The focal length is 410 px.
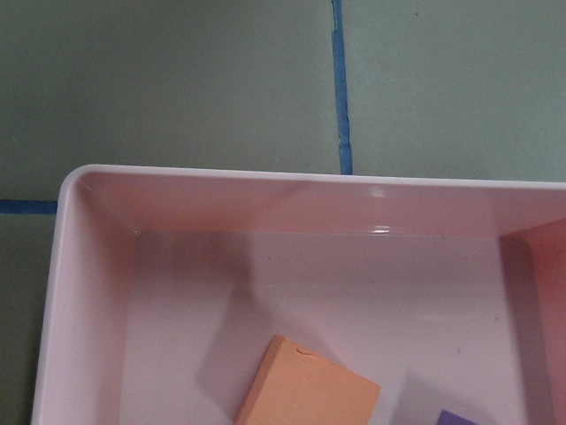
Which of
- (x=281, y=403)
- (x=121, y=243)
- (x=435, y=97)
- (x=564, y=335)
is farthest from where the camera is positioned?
(x=435, y=97)

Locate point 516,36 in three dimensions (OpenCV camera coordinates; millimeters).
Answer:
(215, -164, 377)

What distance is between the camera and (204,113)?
0.324 meters

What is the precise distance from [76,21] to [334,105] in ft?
0.722

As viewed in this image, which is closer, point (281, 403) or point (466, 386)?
point (281, 403)

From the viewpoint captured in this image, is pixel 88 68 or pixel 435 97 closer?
pixel 88 68

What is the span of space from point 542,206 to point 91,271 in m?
0.268

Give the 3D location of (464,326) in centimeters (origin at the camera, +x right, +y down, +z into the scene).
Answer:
(13.4, 8.2, 30.4)

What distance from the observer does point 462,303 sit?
0.308 m

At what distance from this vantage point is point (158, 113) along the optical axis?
32.0 centimetres

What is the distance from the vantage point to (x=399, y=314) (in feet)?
0.986

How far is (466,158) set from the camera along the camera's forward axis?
34.0 cm

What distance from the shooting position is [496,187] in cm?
22.0

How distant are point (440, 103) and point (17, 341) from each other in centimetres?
36.7

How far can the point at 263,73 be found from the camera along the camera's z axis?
33.8 centimetres

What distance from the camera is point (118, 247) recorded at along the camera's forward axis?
0.268 m

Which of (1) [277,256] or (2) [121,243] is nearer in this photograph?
(2) [121,243]

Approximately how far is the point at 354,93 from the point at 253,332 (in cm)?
20.8

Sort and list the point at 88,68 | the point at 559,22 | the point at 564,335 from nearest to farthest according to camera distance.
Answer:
the point at 564,335 < the point at 88,68 < the point at 559,22

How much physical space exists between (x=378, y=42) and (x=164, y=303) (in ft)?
0.911

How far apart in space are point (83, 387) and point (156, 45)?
257 millimetres

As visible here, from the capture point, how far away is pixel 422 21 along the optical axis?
1.211 ft

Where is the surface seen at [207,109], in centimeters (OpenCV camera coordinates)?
(-6.0, -8.3, 32.5)
